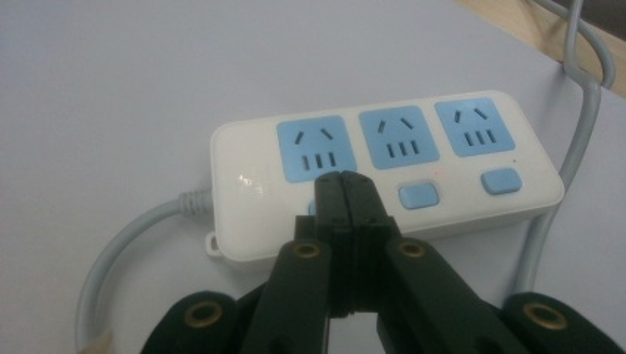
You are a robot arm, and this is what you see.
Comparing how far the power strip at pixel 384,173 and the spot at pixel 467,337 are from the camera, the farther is the power strip at pixel 384,173.
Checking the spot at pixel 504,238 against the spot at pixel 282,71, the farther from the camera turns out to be the spot at pixel 282,71.
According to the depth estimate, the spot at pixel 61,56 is 0.209 m from the camera.
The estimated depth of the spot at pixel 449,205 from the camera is 0.146 m.
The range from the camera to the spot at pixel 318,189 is 0.099 m.
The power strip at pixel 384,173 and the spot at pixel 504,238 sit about 0.080 m from each other.
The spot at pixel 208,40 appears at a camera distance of 0.222 m.
